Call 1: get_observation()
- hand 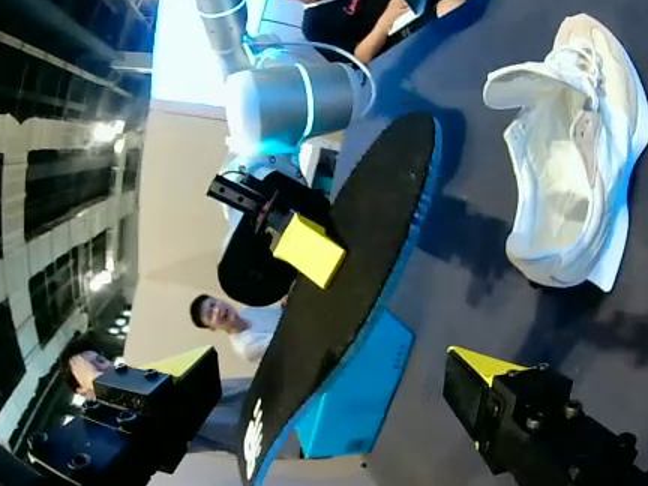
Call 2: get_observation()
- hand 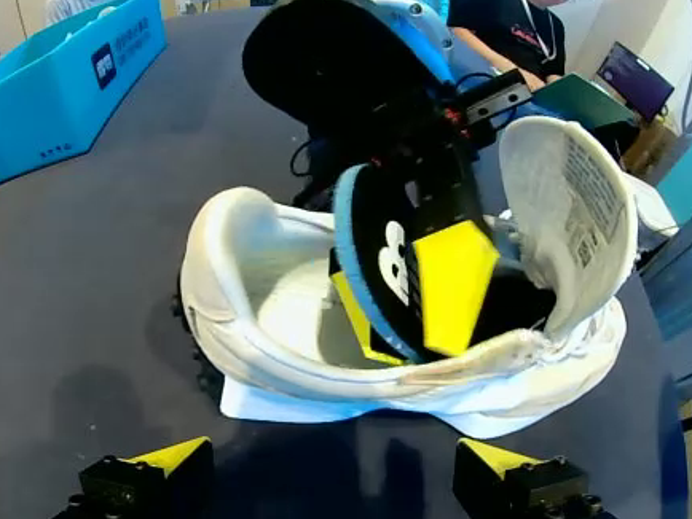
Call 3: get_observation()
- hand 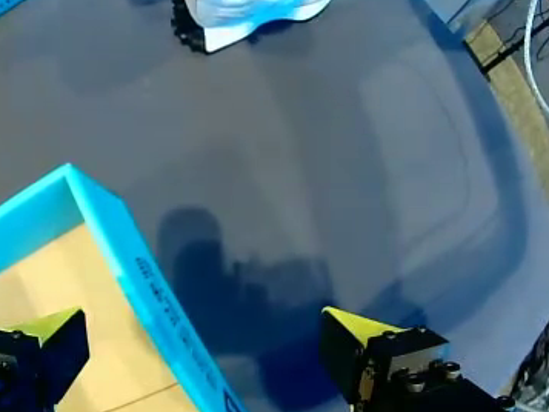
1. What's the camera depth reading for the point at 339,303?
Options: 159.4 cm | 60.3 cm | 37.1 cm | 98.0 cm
37.1 cm
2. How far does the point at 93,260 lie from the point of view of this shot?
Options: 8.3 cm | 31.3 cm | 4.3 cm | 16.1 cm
31.3 cm
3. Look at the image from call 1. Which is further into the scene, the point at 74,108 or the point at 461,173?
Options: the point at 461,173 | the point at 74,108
the point at 74,108
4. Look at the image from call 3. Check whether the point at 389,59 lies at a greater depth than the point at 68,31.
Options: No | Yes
Yes
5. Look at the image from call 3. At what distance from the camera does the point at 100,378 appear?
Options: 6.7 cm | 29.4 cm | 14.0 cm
29.4 cm
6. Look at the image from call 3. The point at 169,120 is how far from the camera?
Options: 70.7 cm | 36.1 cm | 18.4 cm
36.1 cm
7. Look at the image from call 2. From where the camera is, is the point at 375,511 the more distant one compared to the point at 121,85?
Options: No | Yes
No
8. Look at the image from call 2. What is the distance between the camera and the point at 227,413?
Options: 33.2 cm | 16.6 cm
16.6 cm
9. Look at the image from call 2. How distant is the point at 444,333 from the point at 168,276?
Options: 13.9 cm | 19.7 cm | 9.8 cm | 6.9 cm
19.7 cm
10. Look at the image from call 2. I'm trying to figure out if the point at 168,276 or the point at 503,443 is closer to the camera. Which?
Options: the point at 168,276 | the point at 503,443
the point at 503,443
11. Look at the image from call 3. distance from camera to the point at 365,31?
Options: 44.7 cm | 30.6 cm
44.7 cm
